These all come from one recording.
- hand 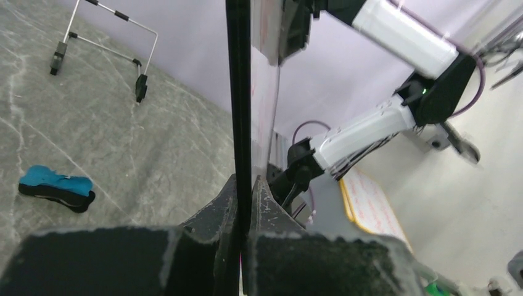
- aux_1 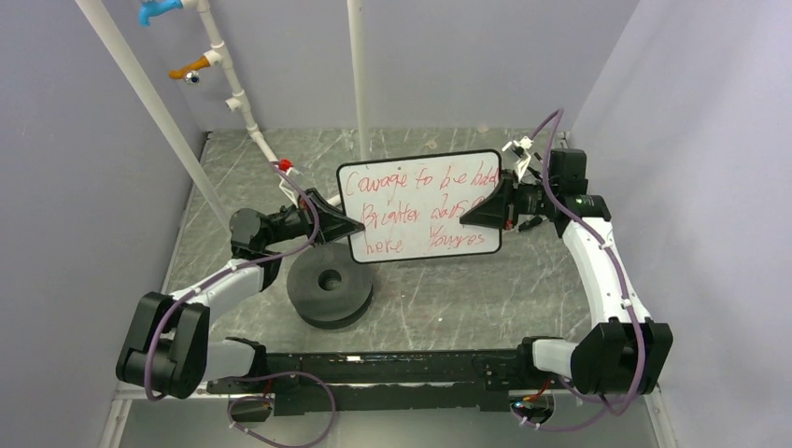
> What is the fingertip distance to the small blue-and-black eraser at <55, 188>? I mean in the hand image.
30.7 cm
